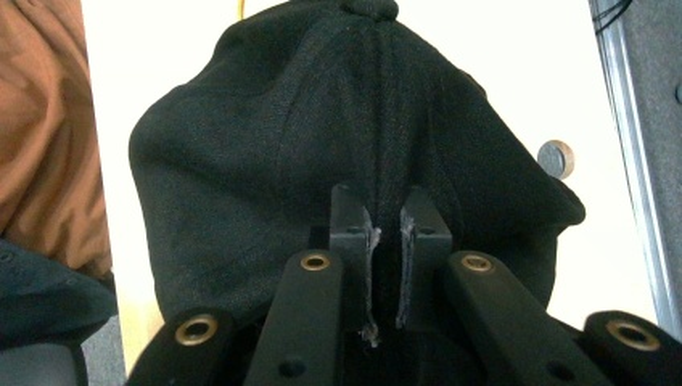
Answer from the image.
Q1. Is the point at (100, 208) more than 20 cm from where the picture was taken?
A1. Yes

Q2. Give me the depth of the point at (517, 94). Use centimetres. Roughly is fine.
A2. Roughly 43 cm

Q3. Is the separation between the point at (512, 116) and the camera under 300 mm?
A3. No

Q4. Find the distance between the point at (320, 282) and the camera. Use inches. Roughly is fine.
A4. Roughly 3 in

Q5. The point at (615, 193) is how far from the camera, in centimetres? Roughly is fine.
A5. Roughly 44 cm

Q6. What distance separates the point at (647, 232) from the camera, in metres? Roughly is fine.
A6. Roughly 1.13 m

